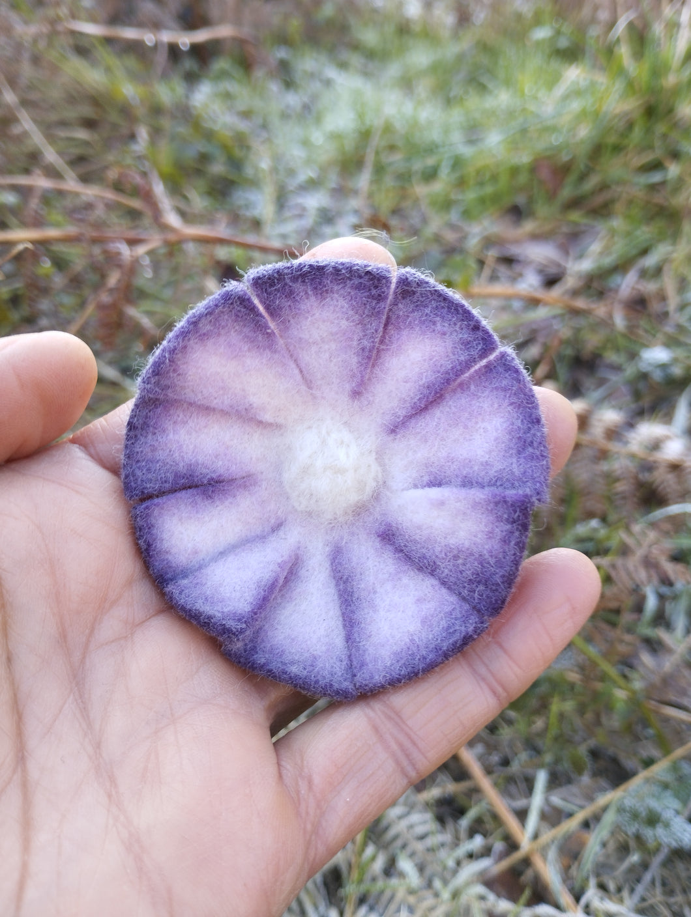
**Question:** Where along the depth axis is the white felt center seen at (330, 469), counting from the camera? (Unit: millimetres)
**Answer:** About 167 millimetres from the camera.

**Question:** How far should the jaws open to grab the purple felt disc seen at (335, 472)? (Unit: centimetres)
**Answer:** Looks like 7.3 centimetres.

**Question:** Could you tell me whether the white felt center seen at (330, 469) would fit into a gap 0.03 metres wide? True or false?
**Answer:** True

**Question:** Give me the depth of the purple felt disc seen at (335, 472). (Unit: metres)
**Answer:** 0.167 metres, roughly.

